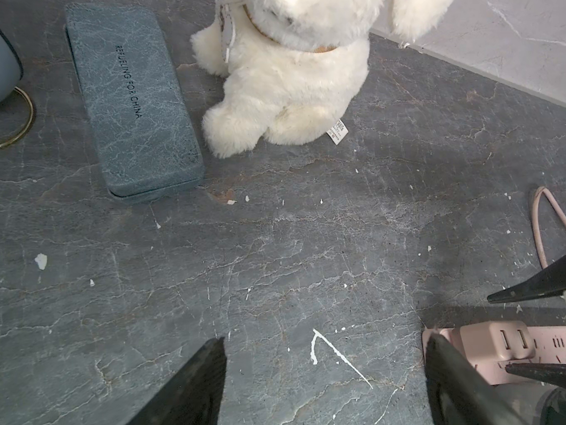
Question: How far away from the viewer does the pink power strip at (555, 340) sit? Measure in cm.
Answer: about 29.2 centimeters

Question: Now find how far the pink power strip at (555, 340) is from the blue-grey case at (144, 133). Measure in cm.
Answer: about 42.8 centimeters

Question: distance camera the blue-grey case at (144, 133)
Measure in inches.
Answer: about 8.3 inches

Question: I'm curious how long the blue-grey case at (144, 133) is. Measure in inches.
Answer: about 6.4 inches

